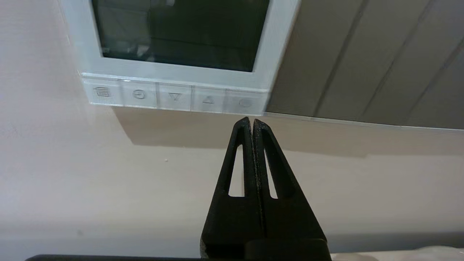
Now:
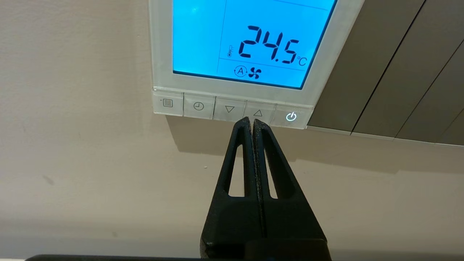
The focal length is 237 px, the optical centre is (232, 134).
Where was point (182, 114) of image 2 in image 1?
[123, 103]
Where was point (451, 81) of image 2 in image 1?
[413, 59]
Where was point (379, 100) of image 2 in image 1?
[340, 83]
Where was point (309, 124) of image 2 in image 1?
[266, 110]
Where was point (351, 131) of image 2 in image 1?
[312, 116]
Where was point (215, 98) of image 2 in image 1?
[156, 84]
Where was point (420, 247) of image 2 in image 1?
[392, 228]
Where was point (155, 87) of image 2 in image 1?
[84, 74]
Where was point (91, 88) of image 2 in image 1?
[16, 77]
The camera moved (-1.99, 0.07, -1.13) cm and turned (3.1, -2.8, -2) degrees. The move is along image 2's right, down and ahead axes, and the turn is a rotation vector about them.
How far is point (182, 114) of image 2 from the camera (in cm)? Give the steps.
Match in image 1: (123, 103)
Lens distortion: small
Corrected for the turn = (123, 103) rotated by (-3.1, 2.8, 2) degrees = (138, 113)
Parallax in x = 138 − 182 = -44 px
Pixels from centre = 138 − 232 = -94 px
Depth = (focal length × move right − pixels from centre × move ahead) ÷ parallax = (237 × (-1.99) − (-94) × (-1.13)) ÷ (-44) = (-471.63 − 106.22) ÷ (-44) = -577.85 ÷ (-44) = 13.1 cm
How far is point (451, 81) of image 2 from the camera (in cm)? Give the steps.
Match in image 1: (413, 59)
Lens distortion: small
Corrected for the turn = (413, 59) rotated by (-3.1, 2.8, 2) degrees = (431, 77)
Parallax in x = 431 − 451 = -20 px
Pixels from centre = 431 − 232 = 199 px
Depth = (focal length × move right − pixels from centre × move ahead) ÷ parallax = (237 × (-1.99) − 199 × (-1.13)) ÷ (-20) = (-471.63 − (-224.87)) ÷ (-20) = -246.76 ÷ (-20) = 12.3 cm
